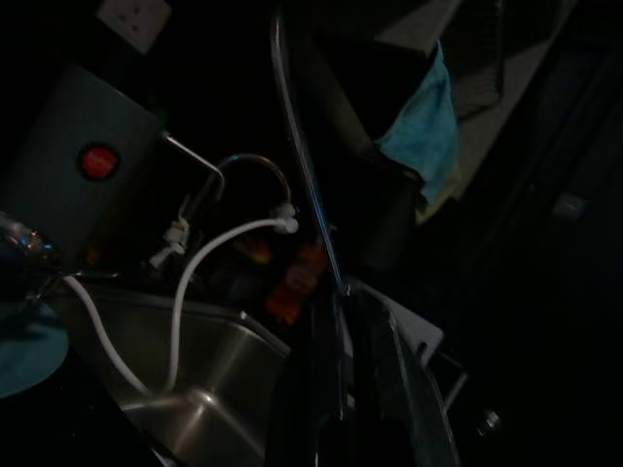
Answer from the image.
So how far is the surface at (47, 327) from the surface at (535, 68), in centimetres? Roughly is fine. 111 cm
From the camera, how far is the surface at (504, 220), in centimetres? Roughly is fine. 100 cm
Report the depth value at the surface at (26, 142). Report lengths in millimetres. 443 mm
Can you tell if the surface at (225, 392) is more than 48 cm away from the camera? yes
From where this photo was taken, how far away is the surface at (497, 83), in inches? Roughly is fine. 35 in
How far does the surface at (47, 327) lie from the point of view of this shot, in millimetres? 345 mm
